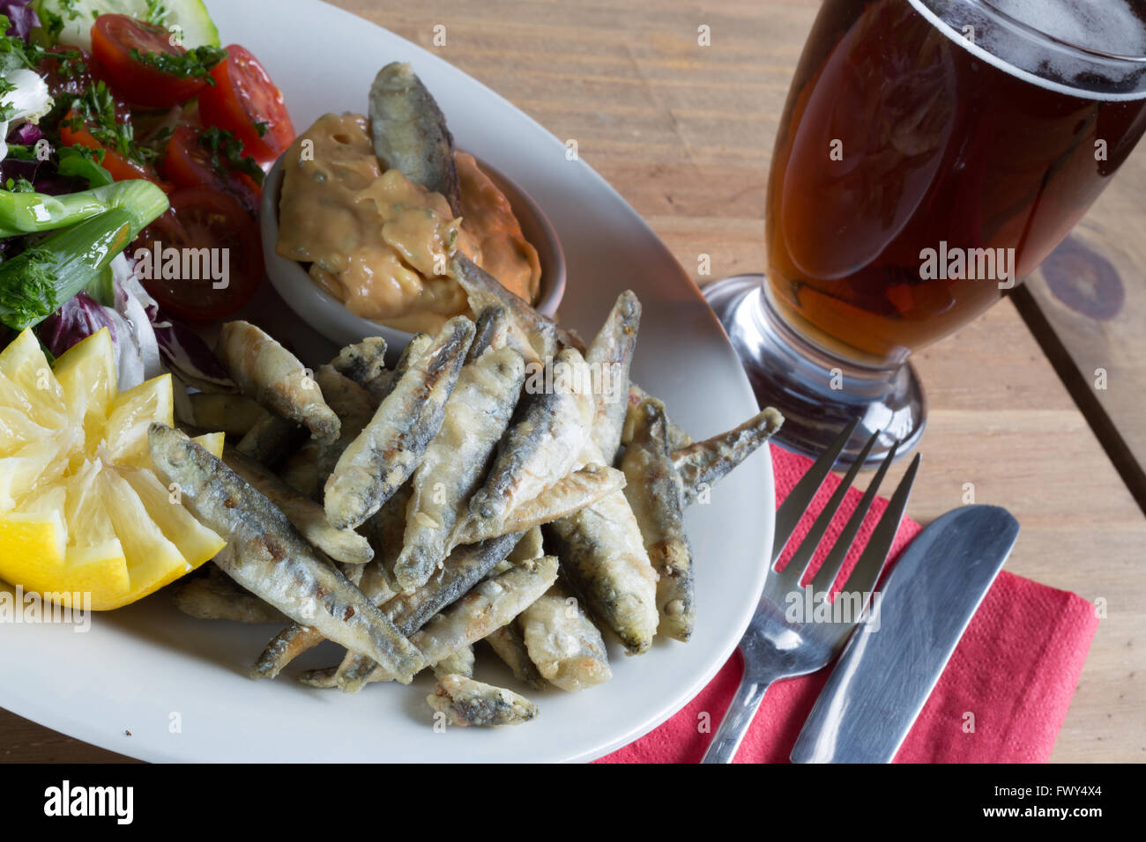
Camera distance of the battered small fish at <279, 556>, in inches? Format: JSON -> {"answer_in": 14.7}
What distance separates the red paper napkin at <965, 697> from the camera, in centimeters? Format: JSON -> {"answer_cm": 46.8}
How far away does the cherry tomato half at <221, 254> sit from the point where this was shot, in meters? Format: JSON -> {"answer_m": 0.477}
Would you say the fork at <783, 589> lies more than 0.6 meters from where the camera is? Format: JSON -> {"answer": false}
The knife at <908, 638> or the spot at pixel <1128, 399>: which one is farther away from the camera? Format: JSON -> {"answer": "spot at pixel <1128, 399>"}
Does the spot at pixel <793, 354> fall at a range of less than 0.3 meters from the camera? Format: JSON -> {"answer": false}
